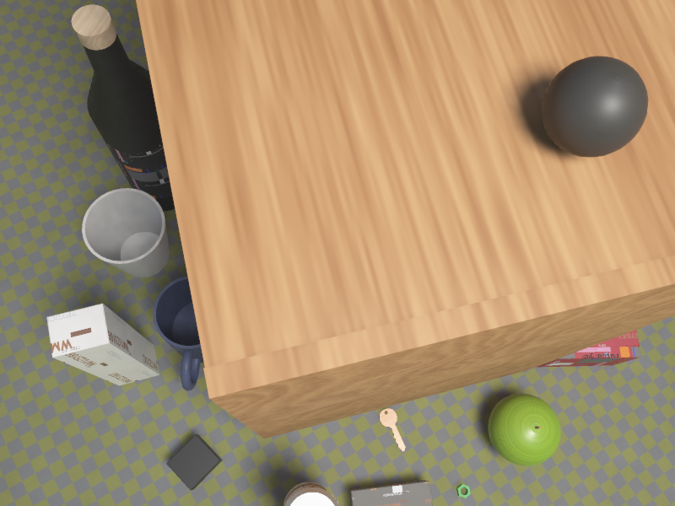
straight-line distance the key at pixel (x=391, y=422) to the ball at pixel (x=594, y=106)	524mm.
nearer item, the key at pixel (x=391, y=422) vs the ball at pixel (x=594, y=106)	The ball.
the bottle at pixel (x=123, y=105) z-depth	555mm.
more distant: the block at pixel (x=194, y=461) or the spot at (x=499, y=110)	The block at pixel (x=194, y=461).
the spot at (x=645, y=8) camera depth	293mm.
